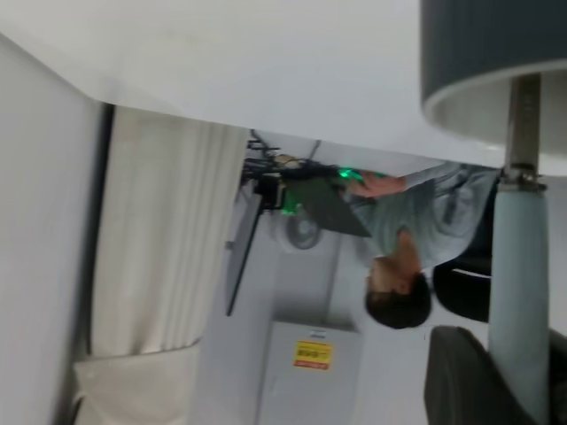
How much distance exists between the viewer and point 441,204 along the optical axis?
6.411 ft

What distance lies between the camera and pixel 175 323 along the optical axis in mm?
786

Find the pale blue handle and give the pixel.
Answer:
[519,282]

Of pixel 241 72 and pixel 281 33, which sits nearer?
pixel 281 33

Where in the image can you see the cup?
[493,52]

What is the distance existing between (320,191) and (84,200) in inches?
47.79

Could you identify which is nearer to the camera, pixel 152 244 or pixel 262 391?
pixel 152 244

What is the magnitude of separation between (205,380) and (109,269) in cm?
289.6

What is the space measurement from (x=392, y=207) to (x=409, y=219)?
3.89 inches

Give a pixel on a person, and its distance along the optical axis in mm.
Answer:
(400, 265), 2119 mm

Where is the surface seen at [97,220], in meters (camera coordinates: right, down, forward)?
(-0.266, 0.003, 0.792)

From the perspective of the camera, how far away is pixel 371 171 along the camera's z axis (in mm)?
1631

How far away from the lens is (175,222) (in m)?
0.753

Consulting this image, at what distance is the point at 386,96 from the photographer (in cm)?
45.4

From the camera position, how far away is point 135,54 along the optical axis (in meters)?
0.453

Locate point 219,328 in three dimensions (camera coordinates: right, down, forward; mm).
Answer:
(-391, 720, 3483)

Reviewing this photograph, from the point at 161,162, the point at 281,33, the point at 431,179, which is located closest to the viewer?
the point at 281,33

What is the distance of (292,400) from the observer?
136.68 inches

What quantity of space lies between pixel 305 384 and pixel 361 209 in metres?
1.675

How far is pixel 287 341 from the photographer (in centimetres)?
349.0
